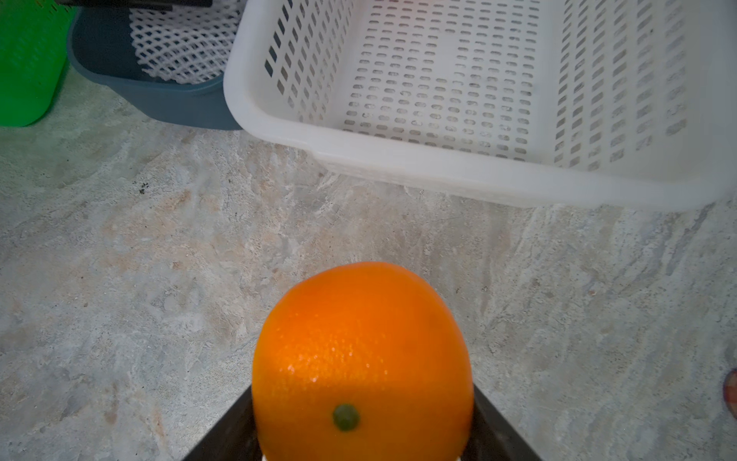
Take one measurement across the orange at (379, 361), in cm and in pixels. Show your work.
Physical size ~ 6.2 cm
Endpoints: (253, 361), (469, 361)
Apparent size = 469 - 253 = 216 px
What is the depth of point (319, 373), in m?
0.066
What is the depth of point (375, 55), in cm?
26.4
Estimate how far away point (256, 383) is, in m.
0.074
